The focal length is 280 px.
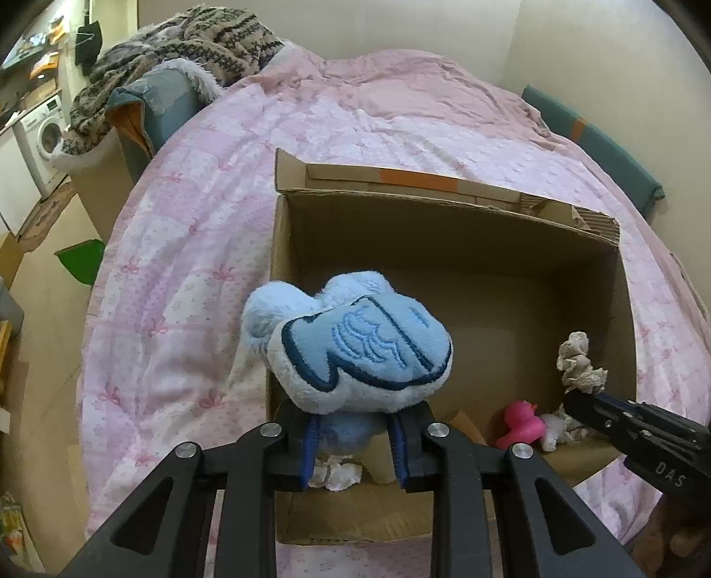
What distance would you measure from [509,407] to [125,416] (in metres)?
0.359

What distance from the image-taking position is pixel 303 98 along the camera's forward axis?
661 millimetres

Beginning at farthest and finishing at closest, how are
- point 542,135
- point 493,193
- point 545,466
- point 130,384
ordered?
point 542,135
point 493,193
point 130,384
point 545,466

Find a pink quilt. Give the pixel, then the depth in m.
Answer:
(182, 246), 0.271 m

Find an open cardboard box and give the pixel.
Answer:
[449, 246]

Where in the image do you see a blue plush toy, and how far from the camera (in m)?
(361,343), 0.082 m

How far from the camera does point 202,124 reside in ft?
1.163

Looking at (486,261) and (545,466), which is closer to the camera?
(545,466)

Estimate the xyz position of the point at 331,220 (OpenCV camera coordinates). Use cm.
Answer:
(-1.4, -4.1, 16.7)

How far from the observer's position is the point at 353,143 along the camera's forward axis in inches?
20.20

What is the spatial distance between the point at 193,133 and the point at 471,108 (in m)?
1.032

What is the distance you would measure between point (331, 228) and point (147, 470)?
0.236 meters

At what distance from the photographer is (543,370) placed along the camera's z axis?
23.4 cm

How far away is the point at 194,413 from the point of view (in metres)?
0.192

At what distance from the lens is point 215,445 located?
17.2 centimetres

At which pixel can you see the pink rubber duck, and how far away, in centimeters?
(523,423), 19.0 centimeters

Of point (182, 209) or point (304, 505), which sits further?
point (182, 209)

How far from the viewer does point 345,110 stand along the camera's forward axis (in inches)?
26.99

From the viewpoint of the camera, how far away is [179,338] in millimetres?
221

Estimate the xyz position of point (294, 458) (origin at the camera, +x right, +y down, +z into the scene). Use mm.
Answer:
(-17, 48, 68)

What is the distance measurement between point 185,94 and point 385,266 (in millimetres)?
484
